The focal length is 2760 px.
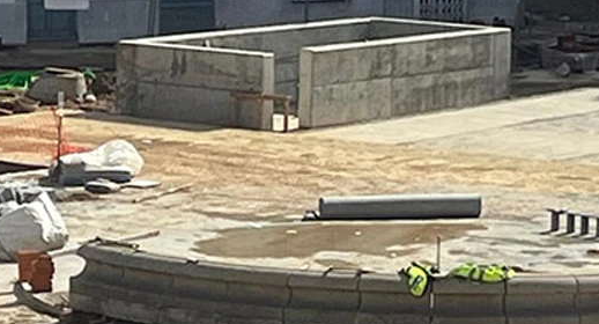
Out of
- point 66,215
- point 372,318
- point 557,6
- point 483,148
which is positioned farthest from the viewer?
point 557,6

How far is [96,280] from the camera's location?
25321 mm

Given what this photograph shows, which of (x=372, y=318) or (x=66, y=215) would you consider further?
(x=66, y=215)

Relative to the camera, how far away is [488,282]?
23.9 metres

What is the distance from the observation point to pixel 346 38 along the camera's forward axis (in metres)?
43.4

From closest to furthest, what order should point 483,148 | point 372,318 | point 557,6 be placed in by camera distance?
point 372,318 → point 483,148 → point 557,6

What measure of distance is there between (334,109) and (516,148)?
320 centimetres

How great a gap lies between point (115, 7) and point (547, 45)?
797 centimetres

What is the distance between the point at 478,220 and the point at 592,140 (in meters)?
9.64

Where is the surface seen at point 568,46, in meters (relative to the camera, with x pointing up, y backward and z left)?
(1.99, -48.12, -4.66)

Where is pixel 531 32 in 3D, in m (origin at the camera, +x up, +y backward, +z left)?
(2.49, -53.53, -4.47)

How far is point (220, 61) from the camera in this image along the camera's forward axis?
3892cm

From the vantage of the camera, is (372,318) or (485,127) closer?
(372,318)

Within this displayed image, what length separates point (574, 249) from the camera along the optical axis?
26.6m

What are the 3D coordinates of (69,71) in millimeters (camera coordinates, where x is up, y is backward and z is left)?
(1472, -44601, 3716)

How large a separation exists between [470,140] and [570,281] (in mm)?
13848

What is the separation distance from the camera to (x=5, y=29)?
4974 cm

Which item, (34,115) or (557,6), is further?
(557,6)

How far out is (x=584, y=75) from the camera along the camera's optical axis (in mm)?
45794

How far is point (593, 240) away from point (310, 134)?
37.2ft

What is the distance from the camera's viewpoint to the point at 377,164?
3558cm

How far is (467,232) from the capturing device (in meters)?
27.7

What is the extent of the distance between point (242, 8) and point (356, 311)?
28339 mm
